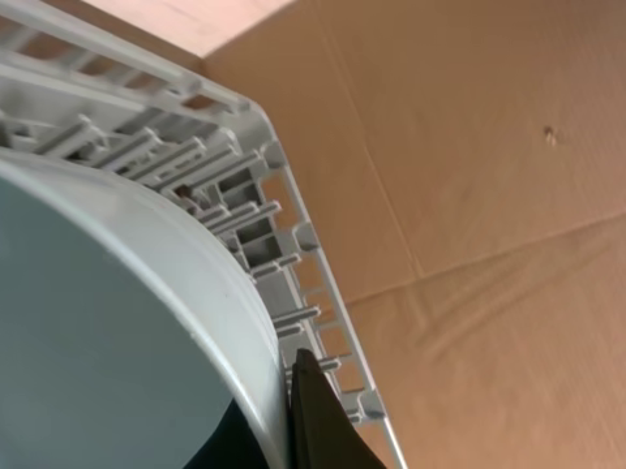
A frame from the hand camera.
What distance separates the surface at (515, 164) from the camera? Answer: 52.0 cm.
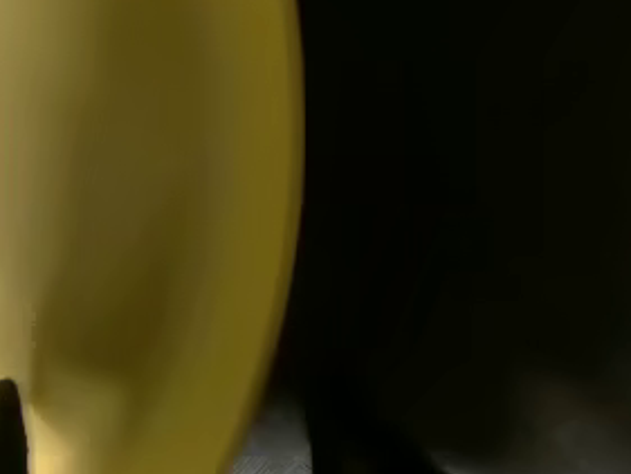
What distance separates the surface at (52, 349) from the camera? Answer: 10.0 cm.
